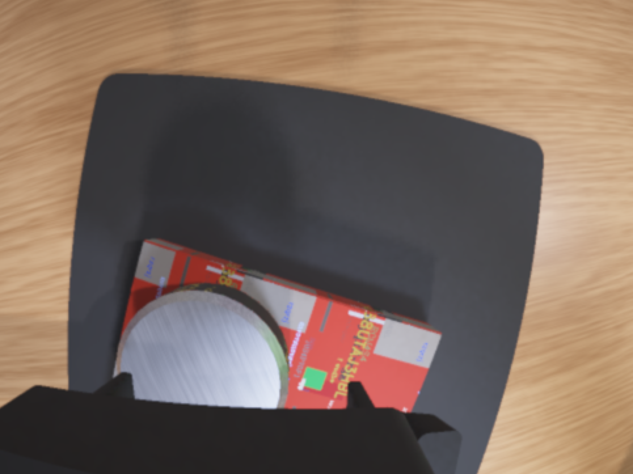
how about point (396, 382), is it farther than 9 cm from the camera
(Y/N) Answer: Y
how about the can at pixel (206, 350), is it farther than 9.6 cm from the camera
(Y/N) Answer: Y
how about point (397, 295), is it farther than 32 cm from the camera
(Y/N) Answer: N
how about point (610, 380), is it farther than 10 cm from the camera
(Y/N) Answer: Y
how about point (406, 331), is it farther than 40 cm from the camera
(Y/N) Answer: N
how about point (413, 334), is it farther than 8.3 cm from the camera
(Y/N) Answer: Y
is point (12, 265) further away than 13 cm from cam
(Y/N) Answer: Y
